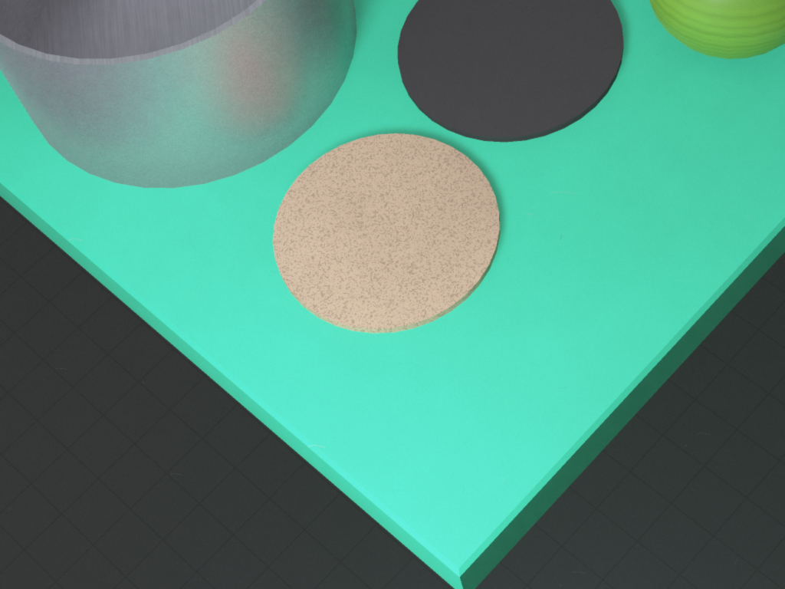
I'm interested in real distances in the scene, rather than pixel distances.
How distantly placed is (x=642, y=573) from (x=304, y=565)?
319 mm

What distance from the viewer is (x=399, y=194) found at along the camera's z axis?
682mm

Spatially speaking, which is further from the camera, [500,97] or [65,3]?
[65,3]

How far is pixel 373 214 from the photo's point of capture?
0.678 m

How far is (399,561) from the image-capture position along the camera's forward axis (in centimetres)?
146.4

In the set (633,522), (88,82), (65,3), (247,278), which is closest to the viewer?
(88,82)

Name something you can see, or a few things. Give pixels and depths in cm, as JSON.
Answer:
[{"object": "coaster", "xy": [386, 233], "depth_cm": 67.3}]

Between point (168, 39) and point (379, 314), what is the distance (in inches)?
7.47

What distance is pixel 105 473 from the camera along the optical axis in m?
1.552

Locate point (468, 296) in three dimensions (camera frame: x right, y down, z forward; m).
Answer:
(0.032, 0.001, 0.656)

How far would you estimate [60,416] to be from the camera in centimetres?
159.0

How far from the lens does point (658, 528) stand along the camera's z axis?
4.738 ft

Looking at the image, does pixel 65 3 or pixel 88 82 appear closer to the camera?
pixel 88 82

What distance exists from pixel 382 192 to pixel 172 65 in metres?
0.112

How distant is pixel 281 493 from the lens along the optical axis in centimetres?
151.4

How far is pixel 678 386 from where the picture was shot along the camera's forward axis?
4.960ft

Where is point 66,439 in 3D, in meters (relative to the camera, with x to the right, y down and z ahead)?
(-0.333, 0.148, 1.577)

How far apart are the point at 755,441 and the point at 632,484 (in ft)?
0.411
